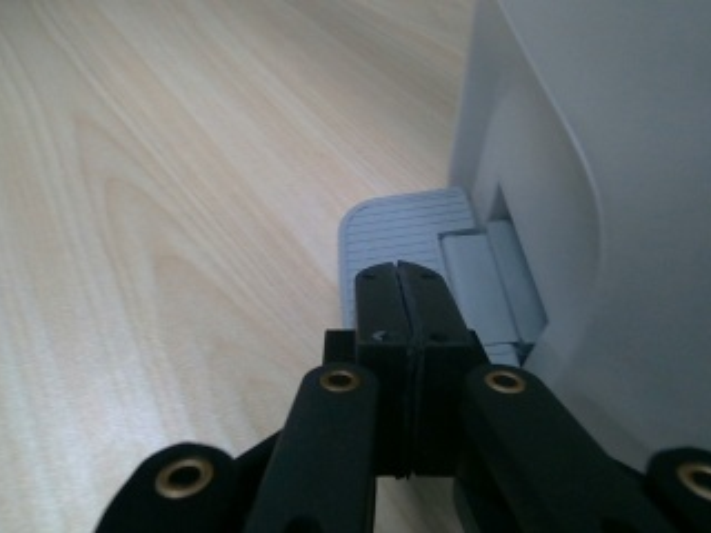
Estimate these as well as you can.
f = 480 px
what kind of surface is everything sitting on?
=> It's a light wood-grain surface.
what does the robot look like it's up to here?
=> Possibly pressing a bin's pedal
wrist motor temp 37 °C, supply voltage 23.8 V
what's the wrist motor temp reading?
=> 37 °C
In terms of depth, which comes first from the camera: point column 163, row 289 or point column 321, row 196?
=> Of point column 163, row 289 and point column 321, row 196, nearest the camera position is point column 163, row 289.
What's the depth of the ribbed grey pedal at column 398, row 227 in this frame? Give it in inches.
=> The ribbed grey pedal at column 398, row 227 lies at roughly 4.9 inches from the camera.
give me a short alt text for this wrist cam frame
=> Black gripper over a grey ribbed pedal
Depth reading at point column 481, row 285? Give it in inches.
=> Point column 481, row 285 lies at roughly 4.1 inches from the camera.
